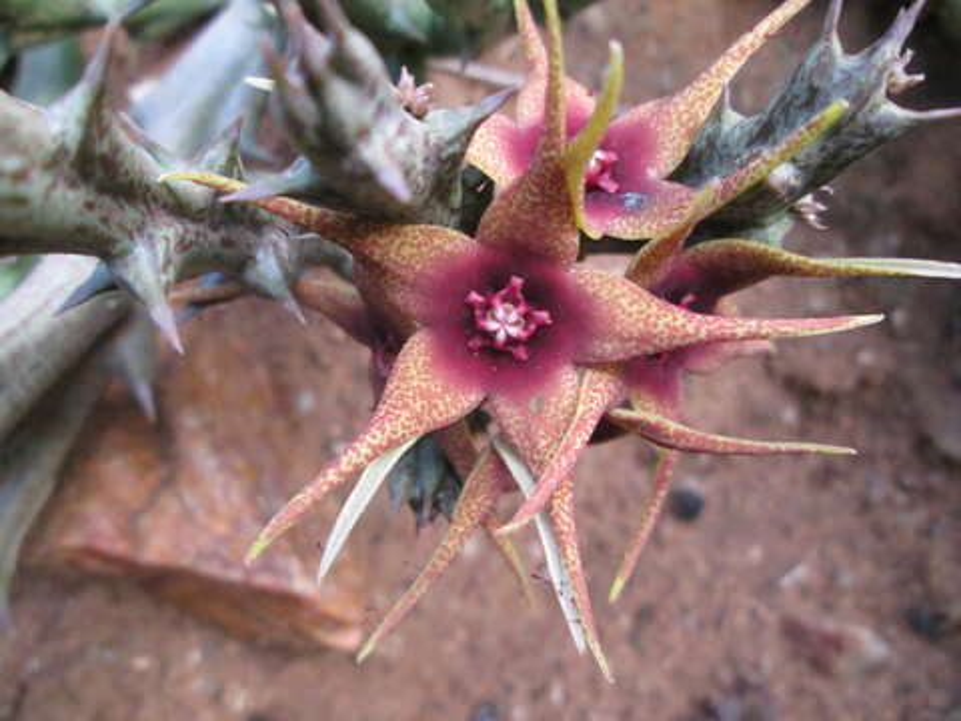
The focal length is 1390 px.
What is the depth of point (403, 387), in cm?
19.9
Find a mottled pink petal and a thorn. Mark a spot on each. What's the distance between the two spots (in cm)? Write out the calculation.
Mottled pink petal: at (675, 325), depth ~ 19.7 cm
Thorn: at (87, 95), depth ~ 19.2 cm
Offset across the image ~ 8.8 cm
Depth offset = 19.7 - 19.2 = 0.5 cm
Straight-line distance = sqrt(offset across the image**2 + depth offset**2) = sqrt(8.8**2 + 0.5**2) = 8.8 cm
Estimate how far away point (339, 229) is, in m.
0.20
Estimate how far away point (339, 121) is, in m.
0.18
